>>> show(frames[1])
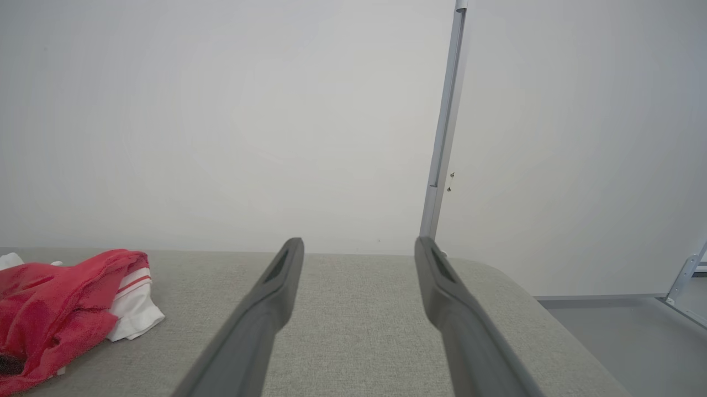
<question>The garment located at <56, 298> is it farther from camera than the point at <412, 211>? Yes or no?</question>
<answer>no</answer>
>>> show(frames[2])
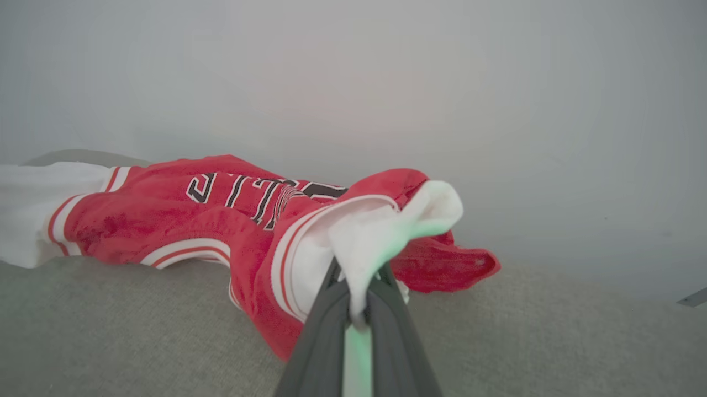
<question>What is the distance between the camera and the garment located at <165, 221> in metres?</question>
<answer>0.237</answer>
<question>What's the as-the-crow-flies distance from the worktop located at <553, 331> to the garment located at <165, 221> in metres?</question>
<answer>0.335</answer>
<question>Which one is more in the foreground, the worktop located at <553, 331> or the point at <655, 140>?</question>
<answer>worktop located at <553, 331></answer>
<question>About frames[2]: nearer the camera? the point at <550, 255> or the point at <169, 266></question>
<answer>point at <169, 266></answer>
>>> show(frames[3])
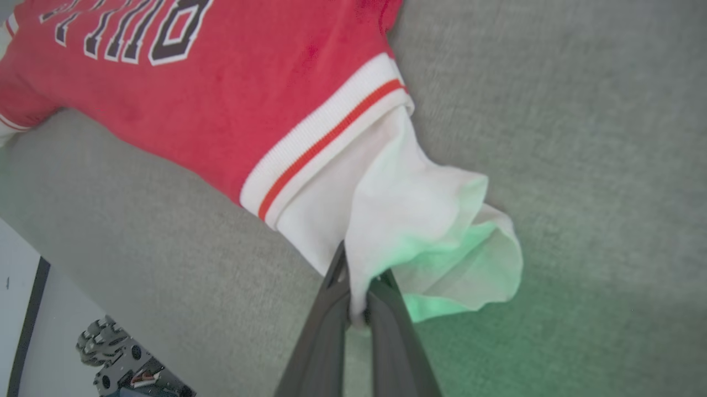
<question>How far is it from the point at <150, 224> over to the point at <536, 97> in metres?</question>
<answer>0.212</answer>
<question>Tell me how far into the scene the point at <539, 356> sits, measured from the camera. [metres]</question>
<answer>0.098</answer>
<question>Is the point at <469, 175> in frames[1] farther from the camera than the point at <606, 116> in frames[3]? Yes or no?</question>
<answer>yes</answer>
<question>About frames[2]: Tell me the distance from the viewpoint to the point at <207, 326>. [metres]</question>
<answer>0.220</answer>
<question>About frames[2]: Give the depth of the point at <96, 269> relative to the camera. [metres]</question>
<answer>0.264</answer>
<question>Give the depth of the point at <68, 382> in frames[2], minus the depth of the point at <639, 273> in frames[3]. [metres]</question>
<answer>0.101</answer>
